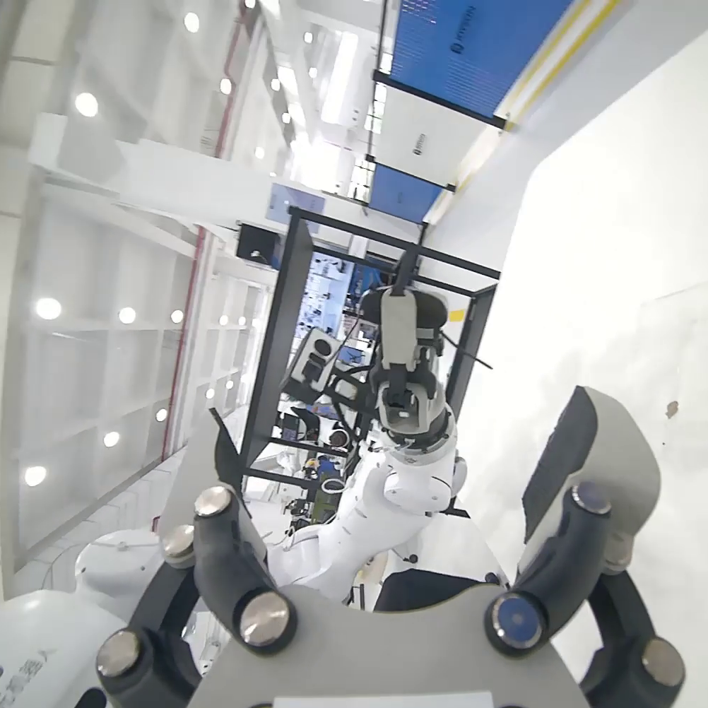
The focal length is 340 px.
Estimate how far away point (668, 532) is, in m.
0.230
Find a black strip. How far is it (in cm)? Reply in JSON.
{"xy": [384, 78], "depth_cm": 258.8}
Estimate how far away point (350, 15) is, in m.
3.564
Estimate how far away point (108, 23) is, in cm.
221.1
